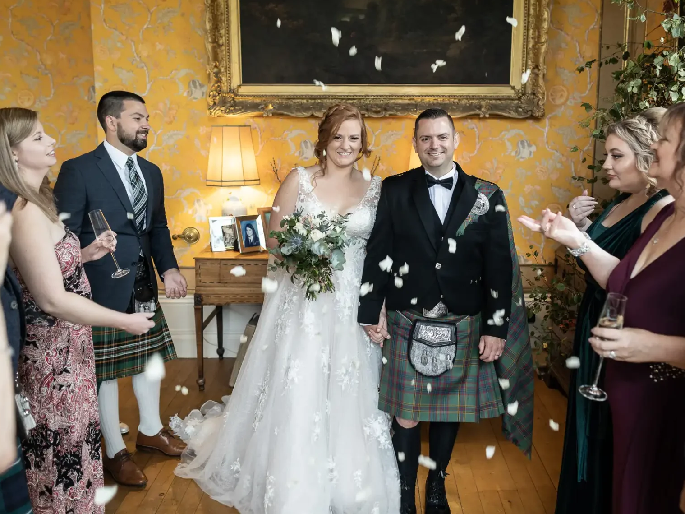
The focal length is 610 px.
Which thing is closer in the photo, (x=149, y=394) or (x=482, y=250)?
(x=482, y=250)

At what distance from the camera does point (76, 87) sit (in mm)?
4647

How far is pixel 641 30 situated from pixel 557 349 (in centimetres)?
195

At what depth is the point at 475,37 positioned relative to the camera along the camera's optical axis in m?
3.93

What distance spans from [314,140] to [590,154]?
1.87 metres

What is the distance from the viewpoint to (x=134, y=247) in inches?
114

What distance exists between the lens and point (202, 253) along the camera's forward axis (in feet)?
13.0

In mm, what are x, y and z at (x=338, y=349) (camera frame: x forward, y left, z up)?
(2513, 14, -380)

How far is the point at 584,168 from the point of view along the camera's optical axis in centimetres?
410

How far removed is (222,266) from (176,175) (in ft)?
2.90

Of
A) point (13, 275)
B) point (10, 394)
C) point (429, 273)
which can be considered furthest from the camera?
point (429, 273)

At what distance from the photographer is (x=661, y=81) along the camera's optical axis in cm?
262

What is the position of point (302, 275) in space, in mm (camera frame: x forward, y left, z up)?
(2469, 160, -75)

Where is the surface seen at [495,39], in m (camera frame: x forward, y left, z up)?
(3.92, -0.99, 1.40)

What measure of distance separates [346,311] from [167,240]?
1.15 metres

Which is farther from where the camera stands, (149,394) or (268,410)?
(149,394)

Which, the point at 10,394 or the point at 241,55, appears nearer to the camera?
the point at 10,394

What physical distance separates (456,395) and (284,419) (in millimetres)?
689

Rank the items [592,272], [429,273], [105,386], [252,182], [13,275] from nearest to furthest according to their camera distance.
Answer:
1. [13,275]
2. [592,272]
3. [429,273]
4. [105,386]
5. [252,182]

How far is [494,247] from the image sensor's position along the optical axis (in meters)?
2.31

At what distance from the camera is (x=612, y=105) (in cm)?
345

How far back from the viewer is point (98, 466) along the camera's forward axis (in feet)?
6.59

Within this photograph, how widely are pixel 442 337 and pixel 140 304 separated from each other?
1493 millimetres
